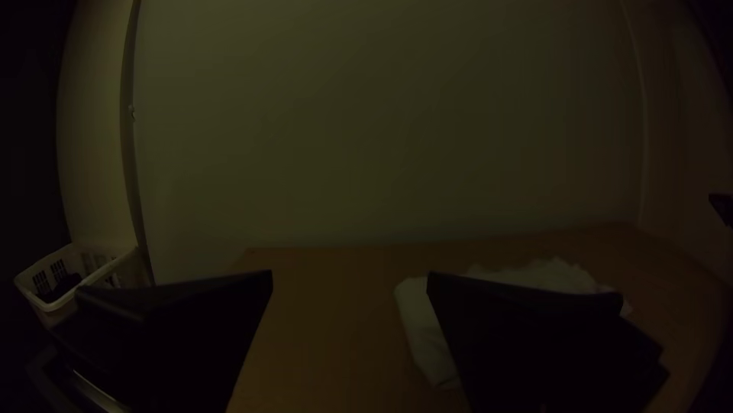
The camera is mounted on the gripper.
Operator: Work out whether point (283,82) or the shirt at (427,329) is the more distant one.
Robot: Point (283,82)
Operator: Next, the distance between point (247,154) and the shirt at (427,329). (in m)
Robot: 0.481 m
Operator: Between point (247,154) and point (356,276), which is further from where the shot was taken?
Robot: Point (247,154)
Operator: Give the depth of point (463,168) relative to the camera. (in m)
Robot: 0.556 m
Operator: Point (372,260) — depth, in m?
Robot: 0.478 m
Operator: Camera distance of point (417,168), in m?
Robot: 0.554 m
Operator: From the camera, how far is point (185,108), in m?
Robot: 0.493 m
